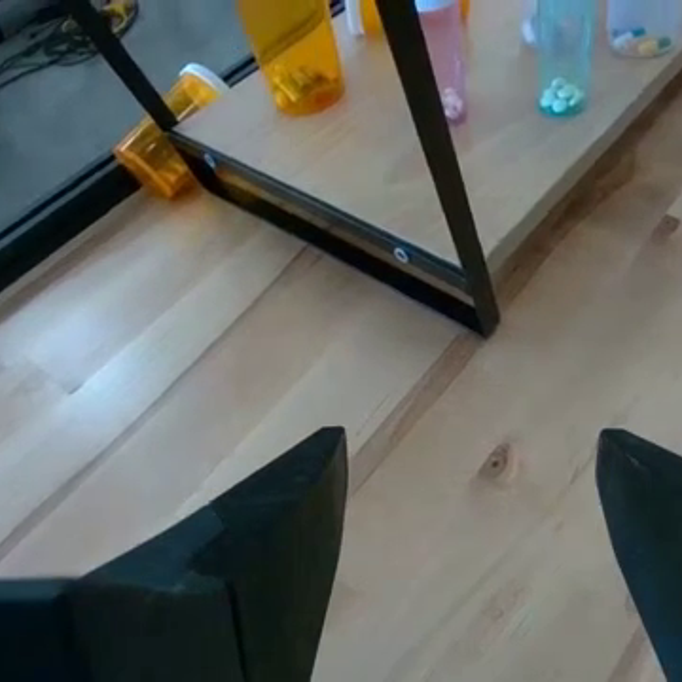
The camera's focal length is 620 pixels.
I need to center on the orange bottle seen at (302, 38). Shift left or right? left
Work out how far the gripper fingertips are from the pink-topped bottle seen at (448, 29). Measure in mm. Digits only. 218
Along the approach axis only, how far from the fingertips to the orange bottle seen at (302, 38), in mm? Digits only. 231
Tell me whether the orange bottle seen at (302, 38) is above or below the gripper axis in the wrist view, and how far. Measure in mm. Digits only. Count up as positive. +95
